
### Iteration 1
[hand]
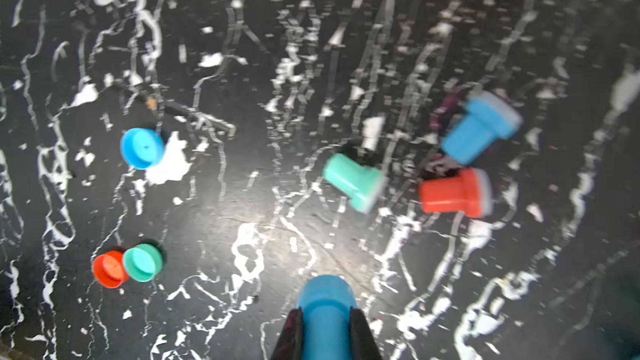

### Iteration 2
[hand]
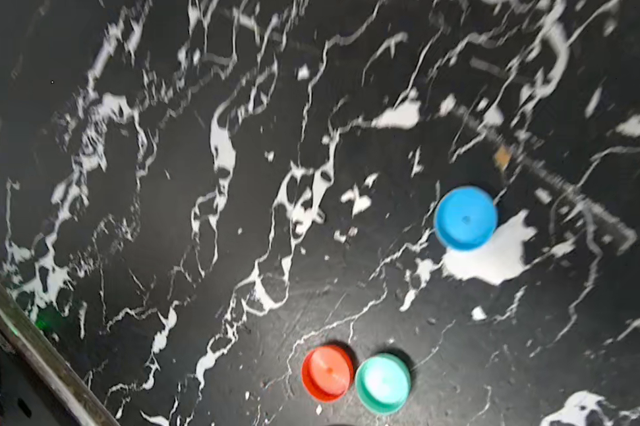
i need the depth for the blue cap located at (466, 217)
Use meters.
0.198m or so.
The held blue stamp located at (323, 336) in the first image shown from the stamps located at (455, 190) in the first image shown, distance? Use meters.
Estimated: 0.104m.
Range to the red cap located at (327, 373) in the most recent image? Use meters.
Approximately 0.226m.
